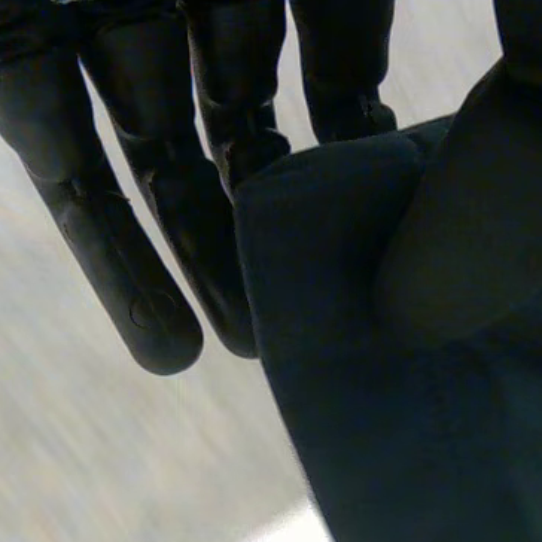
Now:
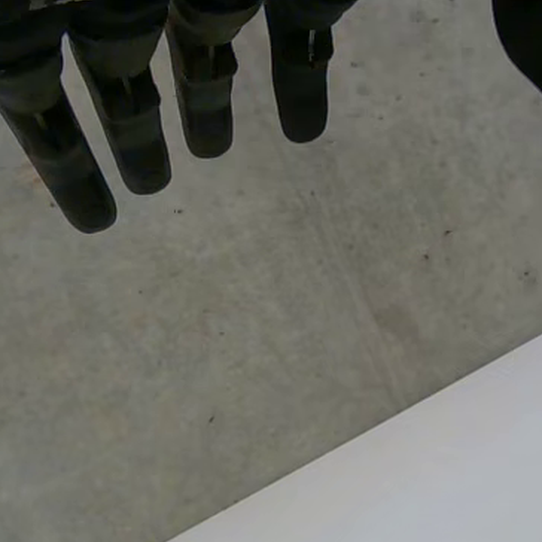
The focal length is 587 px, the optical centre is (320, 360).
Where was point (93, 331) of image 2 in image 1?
[22, 439]
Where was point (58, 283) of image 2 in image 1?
out of view
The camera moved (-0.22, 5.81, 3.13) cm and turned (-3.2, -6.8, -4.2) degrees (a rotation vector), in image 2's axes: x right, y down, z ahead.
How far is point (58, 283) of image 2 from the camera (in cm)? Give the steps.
Same point in image 1: out of view, so can't triangulate
Depth ≈ 59.9 cm
